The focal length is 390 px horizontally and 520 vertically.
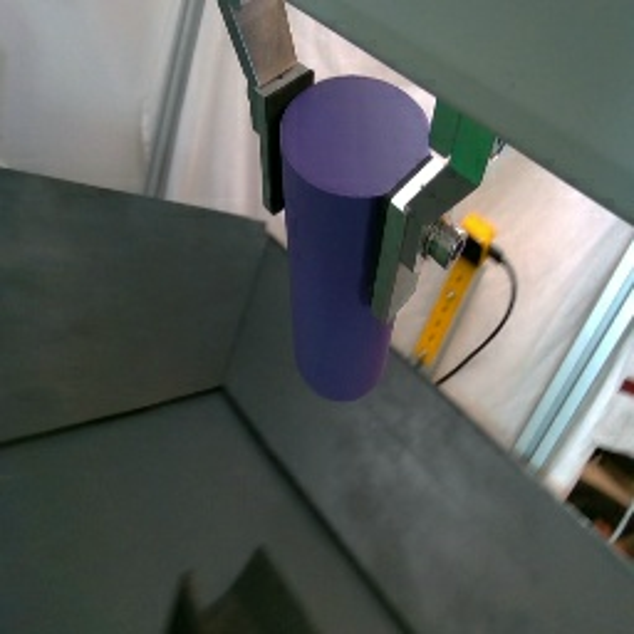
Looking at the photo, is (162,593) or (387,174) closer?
(387,174)

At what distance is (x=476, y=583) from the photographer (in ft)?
1.411

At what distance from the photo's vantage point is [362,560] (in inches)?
17.84

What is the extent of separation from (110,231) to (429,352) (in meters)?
0.460

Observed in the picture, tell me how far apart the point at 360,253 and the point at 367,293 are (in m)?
0.017

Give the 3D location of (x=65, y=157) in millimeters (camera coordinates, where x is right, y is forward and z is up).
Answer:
(-559, 879, 279)

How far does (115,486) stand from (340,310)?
0.351 m

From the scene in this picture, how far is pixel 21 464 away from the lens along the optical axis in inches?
14.36

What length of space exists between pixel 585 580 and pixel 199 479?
437 mm

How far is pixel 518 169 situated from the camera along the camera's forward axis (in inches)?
21.72

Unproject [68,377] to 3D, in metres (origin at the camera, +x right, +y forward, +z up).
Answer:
(-0.260, 0.414, -0.047)

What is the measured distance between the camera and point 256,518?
17.57 inches

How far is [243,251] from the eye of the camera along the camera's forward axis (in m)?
0.640

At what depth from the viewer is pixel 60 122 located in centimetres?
84.7

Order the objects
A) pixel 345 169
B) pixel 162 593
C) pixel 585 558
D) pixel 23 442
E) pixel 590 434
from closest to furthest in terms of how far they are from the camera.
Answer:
pixel 345 169
pixel 162 593
pixel 23 442
pixel 585 558
pixel 590 434

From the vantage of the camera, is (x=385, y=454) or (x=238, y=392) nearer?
(x=385, y=454)

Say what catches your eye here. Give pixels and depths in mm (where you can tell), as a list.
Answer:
- smooth purple cylinder (345, 248): 125 mm
- yellow cable (459, 278)

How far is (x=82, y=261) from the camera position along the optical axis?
0.438m
